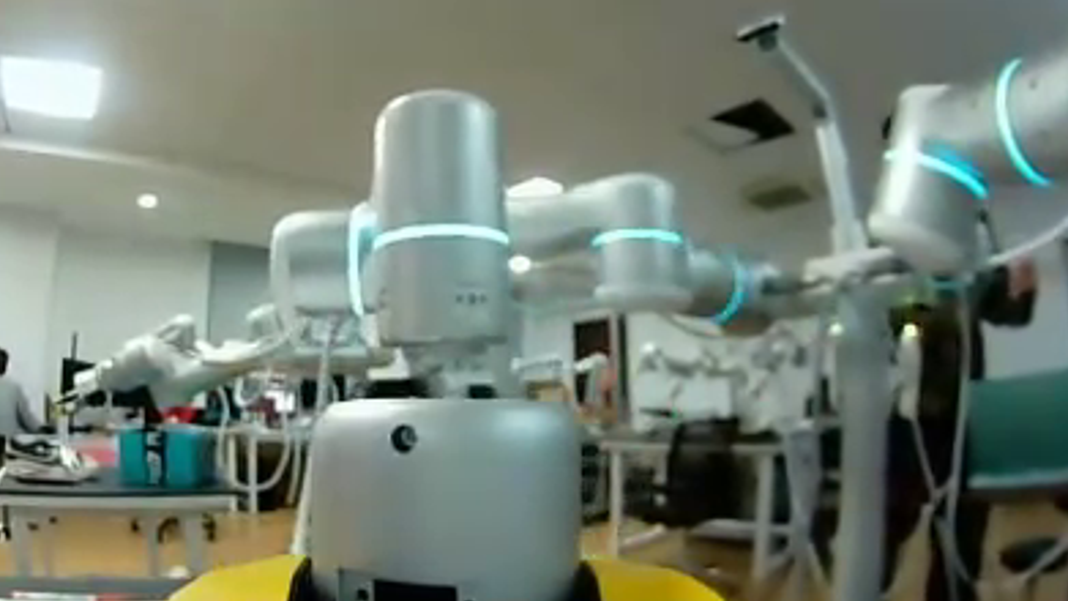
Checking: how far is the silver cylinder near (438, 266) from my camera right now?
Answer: approximately 386 mm
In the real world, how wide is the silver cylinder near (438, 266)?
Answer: approximately 92 mm
